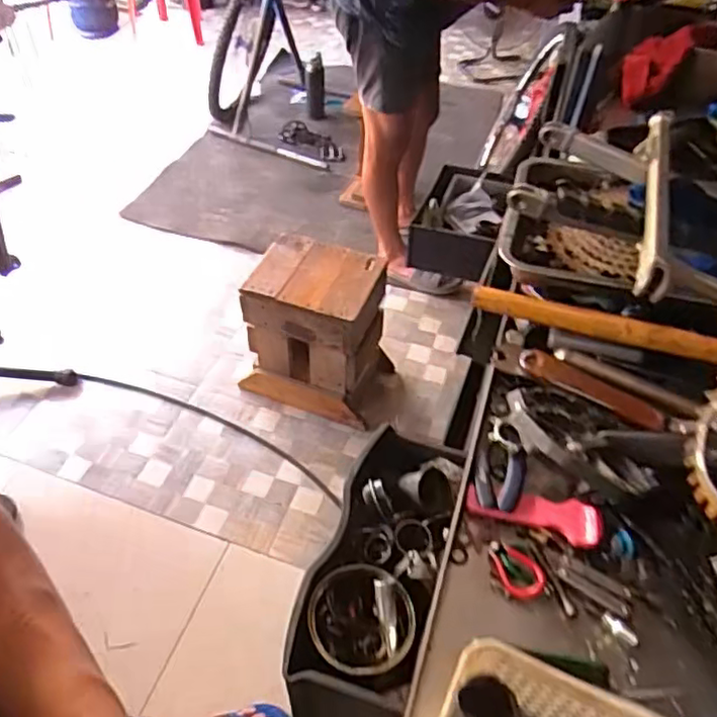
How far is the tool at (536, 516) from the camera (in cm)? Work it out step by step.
Opposite edges: (468, 489), (604, 532)
Real size parallel to the image plane ≈ 13.3 cm
Apparent size = √((604 − 468)² + (532 − 489)²) = 143 px
Focal length ≈ 630 px
Distance = focal length × real size / apparent size = 630 × 13.3 / 143 = 58.6 cm
